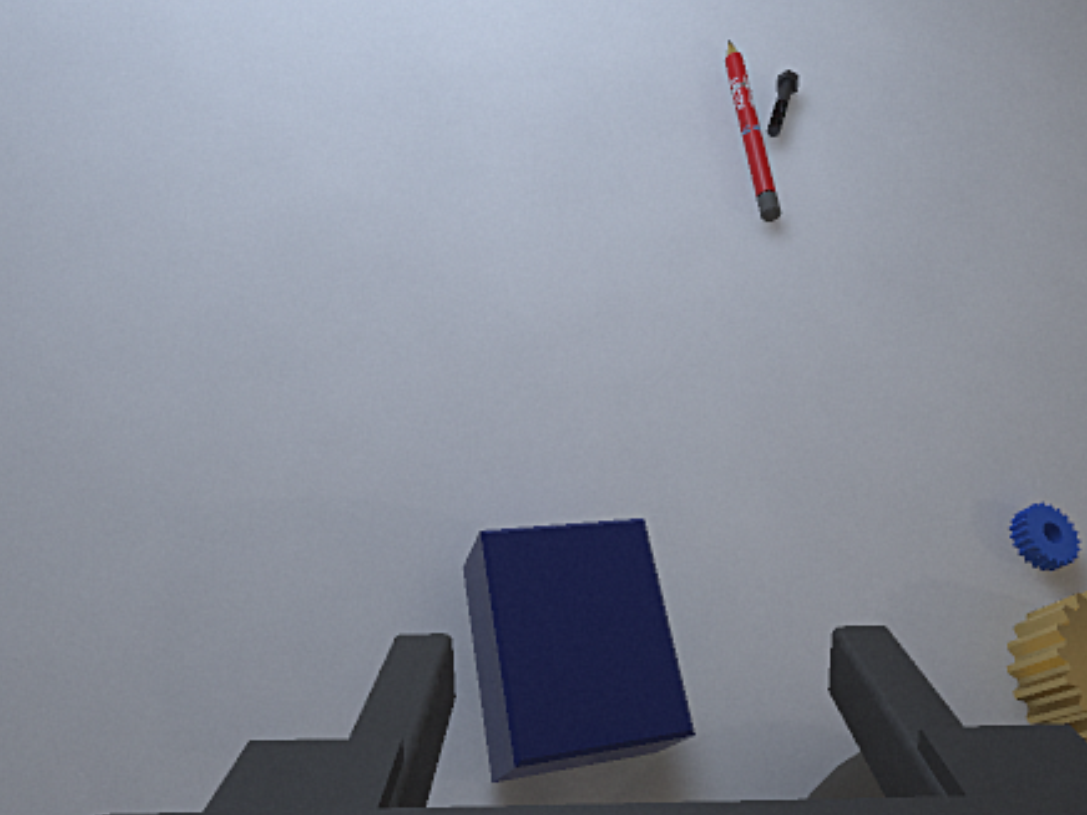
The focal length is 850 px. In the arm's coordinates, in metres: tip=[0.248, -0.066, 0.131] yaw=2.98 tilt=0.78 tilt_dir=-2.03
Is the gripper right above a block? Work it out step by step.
Block: at (572, 646)
Where the gripper would land if lowered vertically: (560, 723)
Gap right in the image ≈ 0.003 m
Gap up in the image ≈ 0.019 m
Image right, in the arm's axes = (cos(yaw), sin(yaw)) = (cos(2.98), sin(2.98)) = (-0.987, 0.161)
Image up, in the arm's axes = (-sin(yaw), cos(yaw)) = (-0.161, -0.987)
Move = gap right × image right + gap up × image up = 0.003 × (-0.987, 0.161) + 0.019 × (-0.161, -0.987) = (-0.006, -0.018) m
Goal = tip + move = (0.248, -0.066) + (-0.006, -0.018) = (0.242, -0.084) m
Distance to move = √((-0.006)² + (-0.018)²) = 0.019 m
Lined up (within 0.02 m)? 0.019 < 0.02, so yes
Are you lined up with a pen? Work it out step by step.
Pen: at (751, 135)
Where the gripper would land if lowered vertically: (560, 723)
Gap right in the image ≈ 0.090 m
Gap up in the image ≈ 0.252 m
Image right, in the arm's axes = (cos(yaw), sin(yaw)) = (cos(2.98), sin(2.98)) = (-0.987, 0.161)
Image up, in the arm's axes = (-sin(yaw), cos(yaw)) = (-0.161, -0.987)
Move = gap right × image right + gap up × image up = 0.090 × (-0.987, 0.161) + 0.252 × (-0.161, -0.987) = (-0.129, -0.234) m
Goal = tip + move = (0.248, -0.066) + (-0.129, -0.234) = (0.119, -0.300) m
Distance to move = √((-0.129)² + (-0.234)²) = 0.267 m
Lined up (within 0.02 m)? 0.267 ≥ 0.02, so no
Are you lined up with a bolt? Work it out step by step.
Bolt: at (784, 98)
Where the gripper would land if lowered vertically: (560, 723)
Gap right in the image ≈ 0.109 m
Gap up in the image ≈ 0.281 m
Image right, in the arm's axes = (cos(yaw), sin(yaw)) = (cos(2.98), sin(2.98)) = (-0.987, 0.161)
Image up, in the arm's axes = (-sin(yaw), cos(yaw)) = (-0.161, -0.987)
Move = gap right × image right + gap up × image up = 0.109 × (-0.987, 0.161) + 0.281 × (-0.161, -0.987) = (-0.153, -0.260) m
Goal = tip + move = (0.248, -0.066) + (-0.153, -0.260) = (0.095, -0.326) m
Distance to move = √((-0.153)² + (-0.260)²) = 0.302 m
Lined up (within 0.02 m)? 0.302 ≥ 0.02, so no
